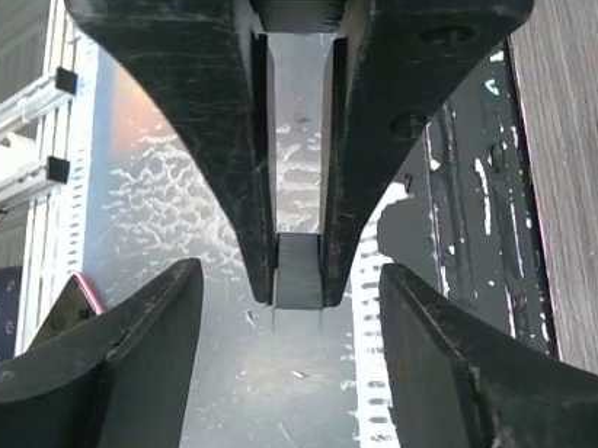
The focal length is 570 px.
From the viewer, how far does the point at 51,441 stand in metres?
0.057

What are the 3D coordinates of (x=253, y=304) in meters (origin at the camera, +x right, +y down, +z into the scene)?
(-0.036, 0.064, 0.460)

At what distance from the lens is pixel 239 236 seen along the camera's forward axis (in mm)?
146

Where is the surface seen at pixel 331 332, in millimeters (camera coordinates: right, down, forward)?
(23, 77, 413)

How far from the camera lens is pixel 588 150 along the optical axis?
1.082 ft

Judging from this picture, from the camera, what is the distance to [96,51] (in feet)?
2.262

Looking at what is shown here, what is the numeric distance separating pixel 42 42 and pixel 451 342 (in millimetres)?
2834

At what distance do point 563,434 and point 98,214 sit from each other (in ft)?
2.026

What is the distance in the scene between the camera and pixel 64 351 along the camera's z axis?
8.6 cm

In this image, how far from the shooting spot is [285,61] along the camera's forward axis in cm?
48.5

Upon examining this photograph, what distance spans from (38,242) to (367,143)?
657mm

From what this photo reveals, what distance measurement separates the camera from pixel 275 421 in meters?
0.427

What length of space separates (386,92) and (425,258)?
0.290 metres

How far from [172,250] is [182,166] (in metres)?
0.082

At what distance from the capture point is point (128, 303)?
0.361 ft

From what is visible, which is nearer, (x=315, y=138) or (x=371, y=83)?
(x=371, y=83)

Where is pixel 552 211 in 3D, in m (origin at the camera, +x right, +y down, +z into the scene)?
(0.149, -0.007, 0.336)

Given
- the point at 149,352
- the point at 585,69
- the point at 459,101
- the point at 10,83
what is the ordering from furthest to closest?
the point at 10,83
the point at 459,101
the point at 585,69
the point at 149,352

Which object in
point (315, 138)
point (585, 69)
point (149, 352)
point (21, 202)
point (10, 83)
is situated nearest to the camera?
point (149, 352)

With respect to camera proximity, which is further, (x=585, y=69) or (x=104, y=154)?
(x=104, y=154)

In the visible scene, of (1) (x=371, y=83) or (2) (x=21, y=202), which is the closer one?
(1) (x=371, y=83)

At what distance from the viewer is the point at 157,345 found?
100mm

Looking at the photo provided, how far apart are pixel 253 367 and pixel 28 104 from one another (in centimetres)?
49.8
